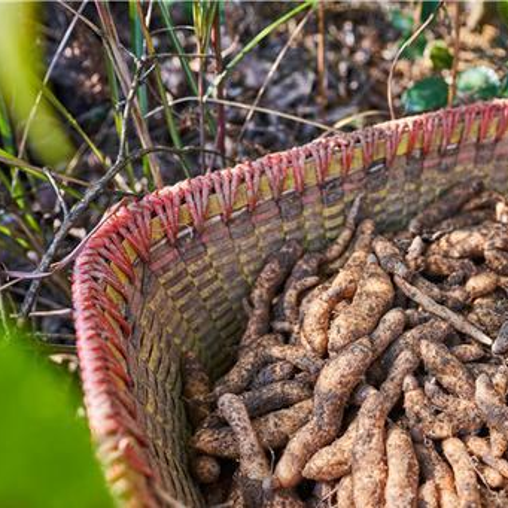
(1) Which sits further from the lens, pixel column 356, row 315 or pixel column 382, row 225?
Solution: pixel column 382, row 225
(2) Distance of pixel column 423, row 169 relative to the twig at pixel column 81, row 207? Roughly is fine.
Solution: ~32 cm
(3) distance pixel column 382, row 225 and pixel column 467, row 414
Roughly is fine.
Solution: ~24 cm
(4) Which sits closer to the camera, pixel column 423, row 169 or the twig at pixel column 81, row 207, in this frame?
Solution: the twig at pixel column 81, row 207
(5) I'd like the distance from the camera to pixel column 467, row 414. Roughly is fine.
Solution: ~75 cm
